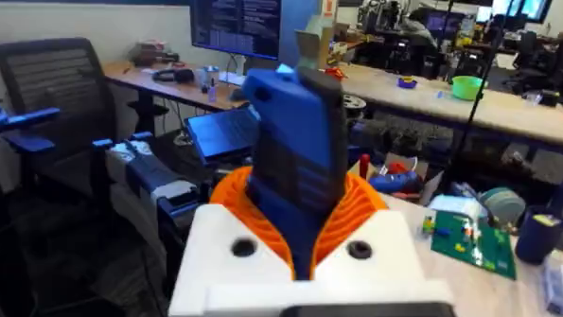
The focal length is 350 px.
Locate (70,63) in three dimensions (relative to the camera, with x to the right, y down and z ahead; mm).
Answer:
(-1054, -474, 1744)

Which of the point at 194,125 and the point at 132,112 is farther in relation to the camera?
the point at 132,112

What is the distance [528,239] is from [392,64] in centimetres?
238.5

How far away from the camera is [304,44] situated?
2300mm

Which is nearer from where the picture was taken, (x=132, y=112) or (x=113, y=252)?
(x=113, y=252)

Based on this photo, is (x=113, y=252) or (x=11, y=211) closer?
(x=113, y=252)

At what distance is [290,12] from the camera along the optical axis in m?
2.75

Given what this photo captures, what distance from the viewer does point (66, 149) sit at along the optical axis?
1.77 meters

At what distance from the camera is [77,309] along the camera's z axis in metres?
1.49

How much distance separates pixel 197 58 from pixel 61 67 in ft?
4.63

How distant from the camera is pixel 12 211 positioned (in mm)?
2015

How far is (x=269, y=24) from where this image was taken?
5.940ft

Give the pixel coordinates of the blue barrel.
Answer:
[291,146]

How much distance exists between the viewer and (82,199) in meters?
1.54

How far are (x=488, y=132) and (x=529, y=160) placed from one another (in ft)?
3.38

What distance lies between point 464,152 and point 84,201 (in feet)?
7.33

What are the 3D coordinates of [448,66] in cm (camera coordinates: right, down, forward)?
(206.5, -114.1, 421.1)

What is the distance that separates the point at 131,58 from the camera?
232.8 centimetres
